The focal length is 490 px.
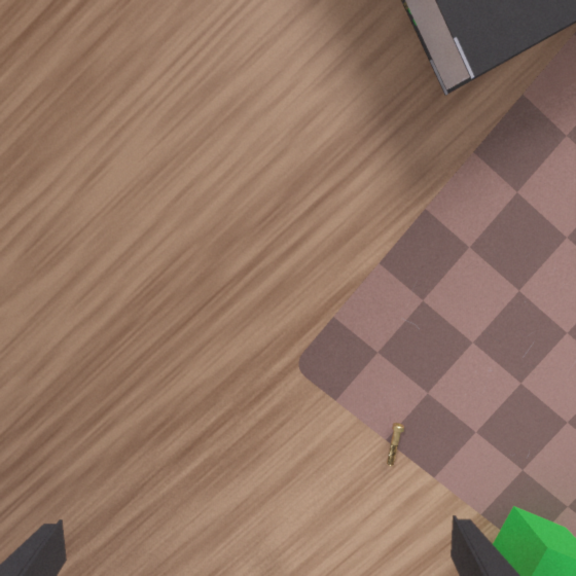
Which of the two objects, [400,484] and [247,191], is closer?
[247,191]

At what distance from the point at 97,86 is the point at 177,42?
0.04 m

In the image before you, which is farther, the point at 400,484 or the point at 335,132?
the point at 400,484

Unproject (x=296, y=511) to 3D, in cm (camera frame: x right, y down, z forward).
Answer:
(0.5, 12.3, 27.0)

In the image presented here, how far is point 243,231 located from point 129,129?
0.240ft

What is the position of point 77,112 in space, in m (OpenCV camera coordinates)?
(-0.100, -0.083, 0.233)

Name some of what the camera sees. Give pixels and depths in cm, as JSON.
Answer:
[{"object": "block", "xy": [536, 545], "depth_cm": 24.7}, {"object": "bolt", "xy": [394, 442], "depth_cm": 26.0}]

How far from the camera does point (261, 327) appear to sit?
25.3 cm

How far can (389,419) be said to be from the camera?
263 millimetres

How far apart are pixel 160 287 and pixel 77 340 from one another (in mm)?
51

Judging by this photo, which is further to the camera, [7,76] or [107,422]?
[107,422]

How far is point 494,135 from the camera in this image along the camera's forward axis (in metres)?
0.24

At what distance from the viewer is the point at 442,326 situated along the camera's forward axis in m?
0.26

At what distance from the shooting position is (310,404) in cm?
26.1

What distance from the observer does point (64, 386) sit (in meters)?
0.25

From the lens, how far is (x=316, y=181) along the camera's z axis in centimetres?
24.2

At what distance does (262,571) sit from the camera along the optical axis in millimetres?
275

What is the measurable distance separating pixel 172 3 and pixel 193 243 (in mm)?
111
